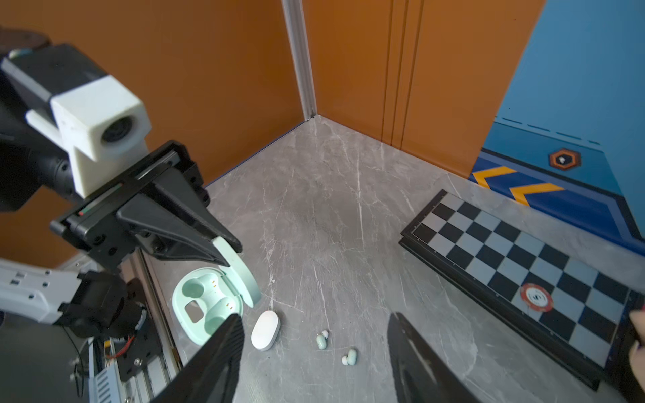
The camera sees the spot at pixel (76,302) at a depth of 14.2 inches.
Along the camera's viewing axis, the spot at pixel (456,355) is 14.1 inches out.
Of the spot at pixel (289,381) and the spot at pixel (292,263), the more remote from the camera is the spot at pixel (292,263).
